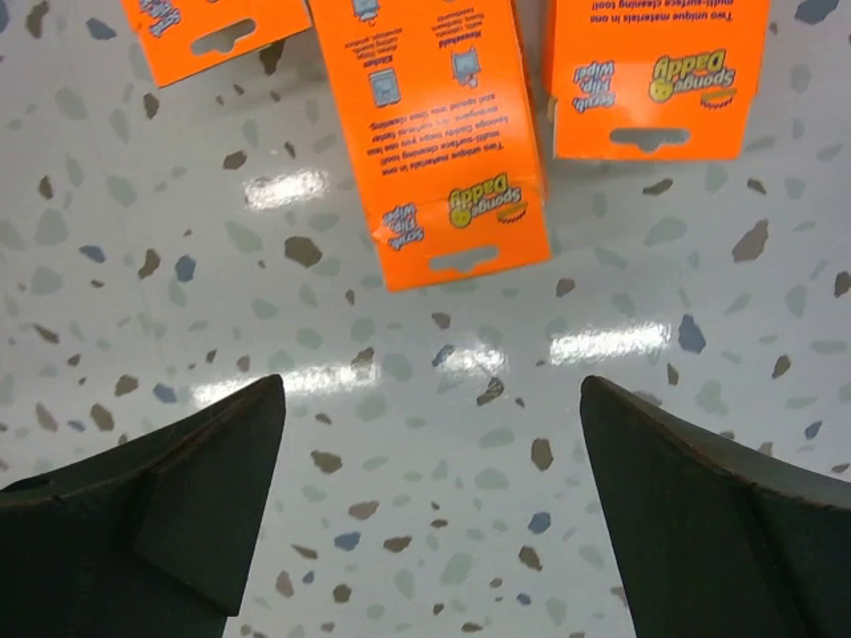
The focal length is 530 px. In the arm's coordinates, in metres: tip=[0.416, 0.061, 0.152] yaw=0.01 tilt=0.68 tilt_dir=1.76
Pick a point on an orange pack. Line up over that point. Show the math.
Orange pack: at (427, 73)
Where the gripper would land: (469, 308)
Offset right in the picture: about -0.010 m
Offset up in the picture: about 0.099 m
Picture right, in the arm's axes = (cos(yaw), sin(yaw)) = (cos(0.01), sin(0.01)) = (1.000, 0.010)
Picture up, in the arm's axes = (-sin(yaw), cos(yaw)) = (-0.010, 1.000)
Move = offset right * picture right + offset up * picture up = -0.010 * (1.000, 0.010) + 0.099 * (-0.010, 1.000) = (-0.011, 0.099) m
New position = tip + move = (0.416, 0.061) + (-0.011, 0.099) = (0.405, 0.160) m
Distance to move = sqrt((-0.011)^2 + 0.099^2) = 0.100 m
Lined up before moving (within 0.02 m)? 0.100 >= 0.02, so no
